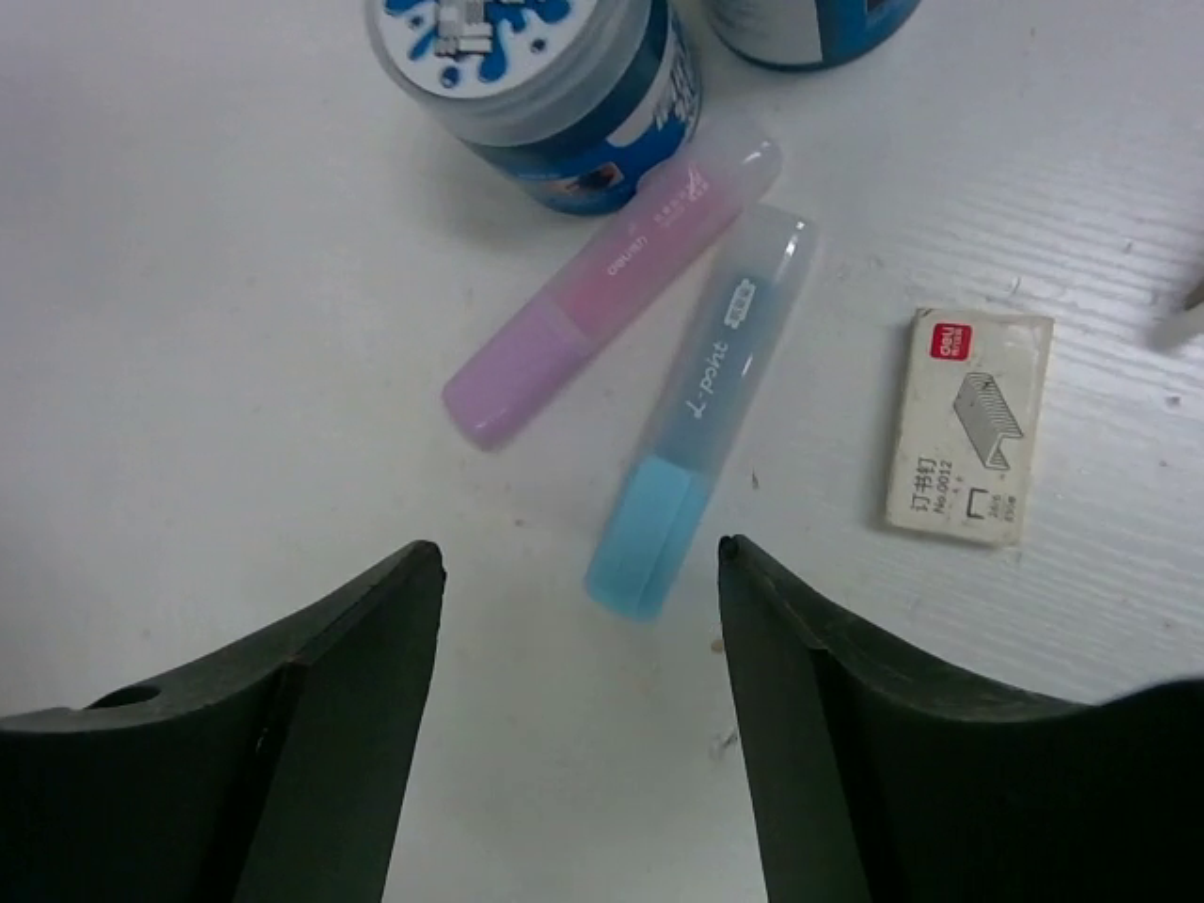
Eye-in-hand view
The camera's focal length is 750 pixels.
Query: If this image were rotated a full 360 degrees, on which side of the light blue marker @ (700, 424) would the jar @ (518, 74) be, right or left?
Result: left
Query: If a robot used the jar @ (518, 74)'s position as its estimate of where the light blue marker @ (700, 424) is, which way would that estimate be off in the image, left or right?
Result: left
